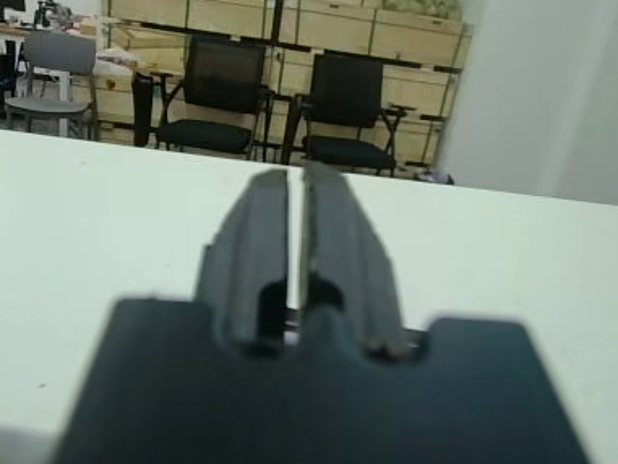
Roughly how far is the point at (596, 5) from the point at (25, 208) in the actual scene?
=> Roughly 273 cm
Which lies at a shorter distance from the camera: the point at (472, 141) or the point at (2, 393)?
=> The point at (2, 393)
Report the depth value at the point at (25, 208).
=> Roughly 40 cm
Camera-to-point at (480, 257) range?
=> Roughly 46 cm
